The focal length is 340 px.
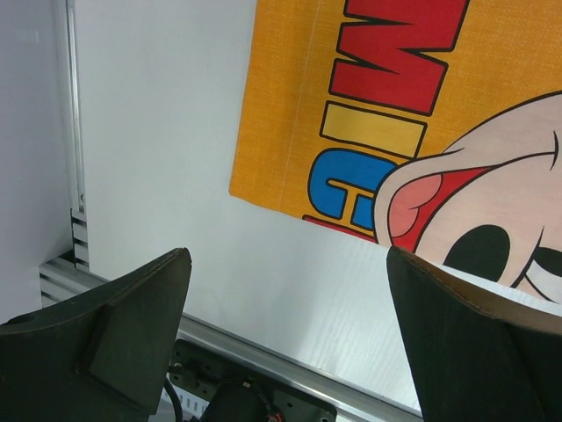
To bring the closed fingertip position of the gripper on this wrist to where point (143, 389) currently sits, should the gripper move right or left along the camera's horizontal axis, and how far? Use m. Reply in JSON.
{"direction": "left", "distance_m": 0.044}

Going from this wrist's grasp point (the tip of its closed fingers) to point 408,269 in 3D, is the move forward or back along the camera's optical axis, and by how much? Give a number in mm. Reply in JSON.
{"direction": "back", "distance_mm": 27}

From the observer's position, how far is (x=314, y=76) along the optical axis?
25.1 cm

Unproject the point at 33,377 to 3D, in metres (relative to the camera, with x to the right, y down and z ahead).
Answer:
(-0.045, 0.030, 0.061)

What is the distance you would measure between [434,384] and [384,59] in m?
0.204

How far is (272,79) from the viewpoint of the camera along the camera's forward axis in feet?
0.862

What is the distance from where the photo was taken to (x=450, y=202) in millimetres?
251

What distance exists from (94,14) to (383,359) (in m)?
0.403

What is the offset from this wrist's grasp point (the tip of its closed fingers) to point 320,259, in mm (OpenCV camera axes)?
(30, 23, 155)

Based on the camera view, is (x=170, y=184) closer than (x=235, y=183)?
No

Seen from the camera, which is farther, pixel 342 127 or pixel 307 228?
pixel 307 228

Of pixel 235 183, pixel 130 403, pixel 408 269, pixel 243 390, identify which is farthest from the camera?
pixel 243 390

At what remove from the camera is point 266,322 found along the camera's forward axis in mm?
351

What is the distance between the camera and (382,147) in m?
0.253

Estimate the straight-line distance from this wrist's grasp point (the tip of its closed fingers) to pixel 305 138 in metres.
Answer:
0.143

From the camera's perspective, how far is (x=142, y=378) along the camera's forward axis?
10.3 centimetres

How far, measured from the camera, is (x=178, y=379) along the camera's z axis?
16.36 inches

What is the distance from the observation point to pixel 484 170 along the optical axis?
0.236 meters

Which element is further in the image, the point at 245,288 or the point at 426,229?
the point at 245,288

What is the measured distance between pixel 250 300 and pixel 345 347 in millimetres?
103

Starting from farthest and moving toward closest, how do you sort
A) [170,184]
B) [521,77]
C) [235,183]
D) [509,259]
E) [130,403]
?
[170,184] > [235,183] > [509,259] > [521,77] > [130,403]

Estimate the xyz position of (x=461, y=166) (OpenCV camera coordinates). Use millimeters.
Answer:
(124, -32, 240)

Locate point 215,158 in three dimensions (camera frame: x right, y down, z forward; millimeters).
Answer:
(-62, -47, 303)

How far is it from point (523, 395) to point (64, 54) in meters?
0.441

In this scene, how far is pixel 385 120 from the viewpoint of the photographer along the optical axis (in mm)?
246

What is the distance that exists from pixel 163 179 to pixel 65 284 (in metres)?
0.236

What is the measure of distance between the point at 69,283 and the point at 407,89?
1.475ft
